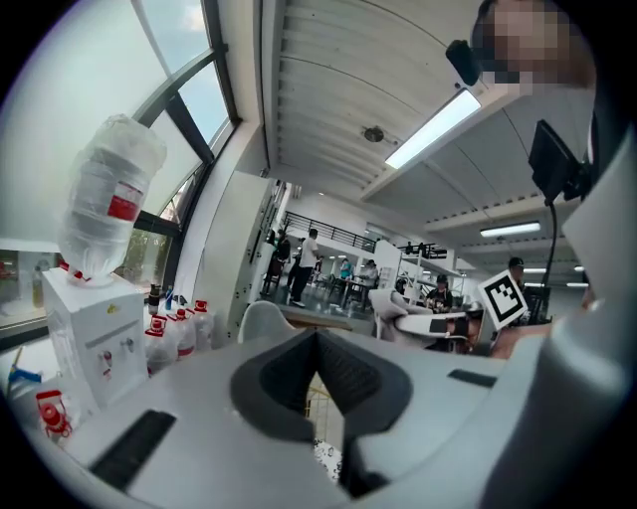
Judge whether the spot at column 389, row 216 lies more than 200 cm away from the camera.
yes
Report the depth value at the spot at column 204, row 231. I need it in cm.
124.4 cm, roughly.
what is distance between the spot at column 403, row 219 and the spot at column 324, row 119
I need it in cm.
That's roughly 262.9 cm.
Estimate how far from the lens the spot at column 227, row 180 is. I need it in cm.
Its depth is about 130.3 cm.
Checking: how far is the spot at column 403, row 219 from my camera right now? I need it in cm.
Estimated at 311.3 cm.
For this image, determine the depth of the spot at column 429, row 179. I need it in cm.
It's roughly 186.6 cm from the lens.
